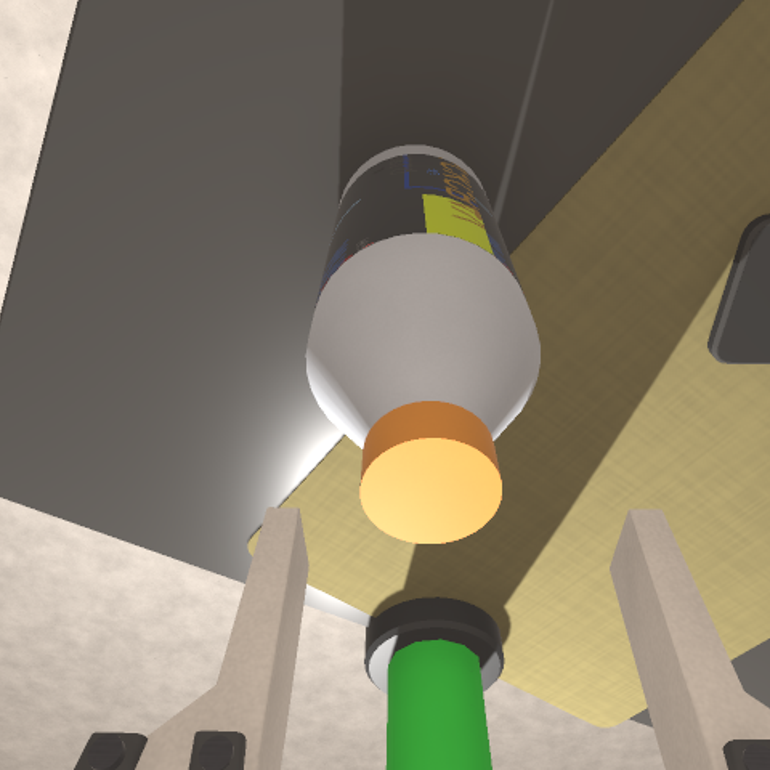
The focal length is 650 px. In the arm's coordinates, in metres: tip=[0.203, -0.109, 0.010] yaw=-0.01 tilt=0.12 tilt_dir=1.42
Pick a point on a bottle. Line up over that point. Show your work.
Bottle: pixel (422, 342)
Where the gripper would land: (455, 499)
Gap right in the picture ≈ -0.006 m
Gap up in the picture ≈ 0.022 m
Picture right, in the arm's axes = (cos(yaw), sin(yaw)) = (cos(-0.01), sin(-0.01)) = (1.000, -0.010)
Picture up, in the arm's axes = (-sin(yaw), cos(yaw)) = (0.010, 1.000)
Move = gap right · picture right + gap up · picture up = -0.006 · (1.000, -0.010) + 0.022 · (0.010, 1.000) = (-0.006, 0.022) m
Goal = tip + move = (0.203, -0.109) + (-0.006, 0.022) = (0.197, -0.087) m
Distance to move = √((-0.006)² + 0.022²) = 0.023 m
Lined up before moving (within 0.02 m)? 0.023 ≥ 0.02, so no
